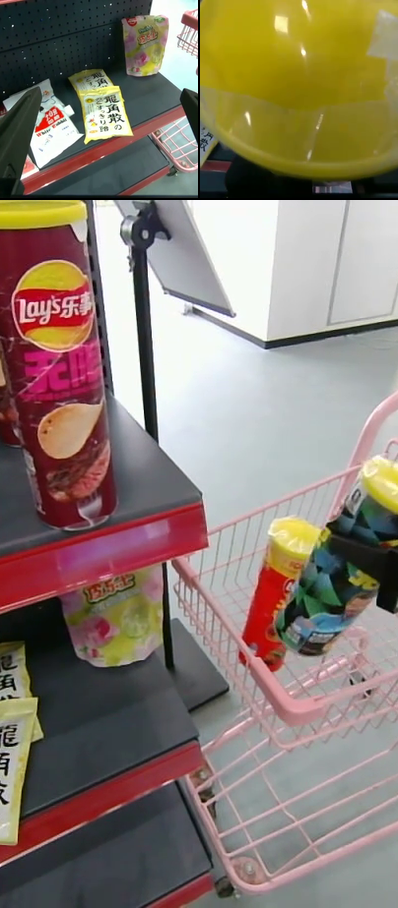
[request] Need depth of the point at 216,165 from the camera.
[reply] 0.530 meters.
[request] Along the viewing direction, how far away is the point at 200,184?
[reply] 0.915 meters.
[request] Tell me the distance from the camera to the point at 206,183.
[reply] 0.908 meters.
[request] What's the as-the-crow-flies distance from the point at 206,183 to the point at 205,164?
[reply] 0.479 meters.
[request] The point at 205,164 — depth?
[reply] 0.537 meters.
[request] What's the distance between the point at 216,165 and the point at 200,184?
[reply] 0.527 meters.
